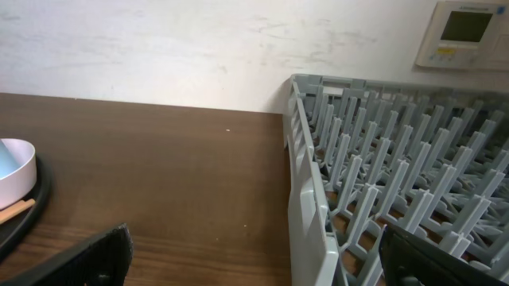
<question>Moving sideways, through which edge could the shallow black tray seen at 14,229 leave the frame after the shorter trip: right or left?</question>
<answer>left</answer>
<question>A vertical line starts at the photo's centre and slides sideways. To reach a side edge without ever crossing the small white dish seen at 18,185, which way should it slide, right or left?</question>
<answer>right</answer>
